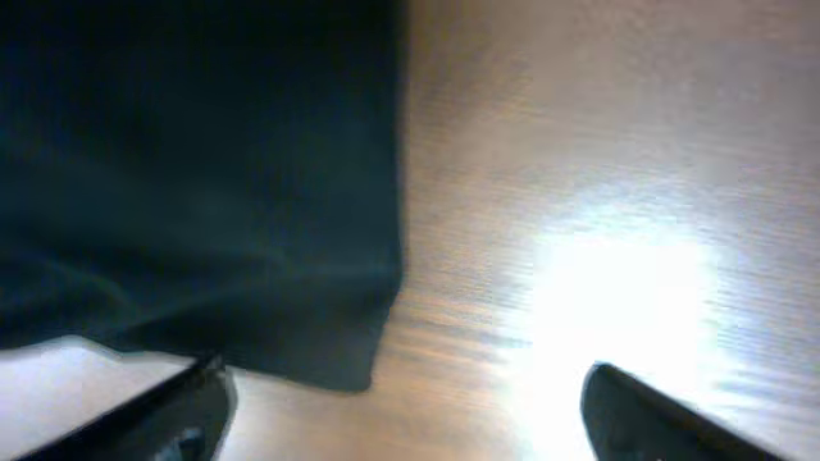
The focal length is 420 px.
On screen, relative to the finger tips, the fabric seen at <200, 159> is higher.
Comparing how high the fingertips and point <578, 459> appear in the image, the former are higher.
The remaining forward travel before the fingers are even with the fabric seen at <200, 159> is 2.7 in.
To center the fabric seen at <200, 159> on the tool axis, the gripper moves 2.8 in to the left and 1.3 in up.
